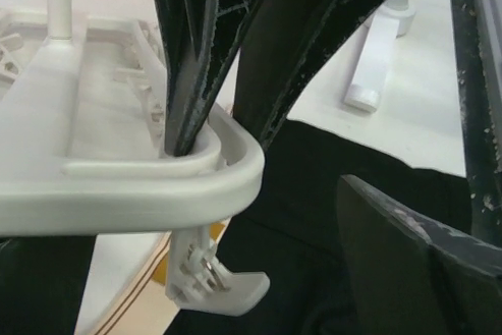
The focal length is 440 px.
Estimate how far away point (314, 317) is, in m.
0.260
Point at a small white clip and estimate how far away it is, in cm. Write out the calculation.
Position in the image: (206, 289)
Endpoints: (170, 246), (247, 311)
Apparent size = √((247 − 170)² + (311 − 246)²) = 101 px
Real size ≈ 3.0 cm
Distance = focal length × real size ÷ apparent size = 440 × 3.0 ÷ 101 = 13.1 cm
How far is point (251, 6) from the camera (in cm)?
11.0
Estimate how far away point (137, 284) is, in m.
0.268
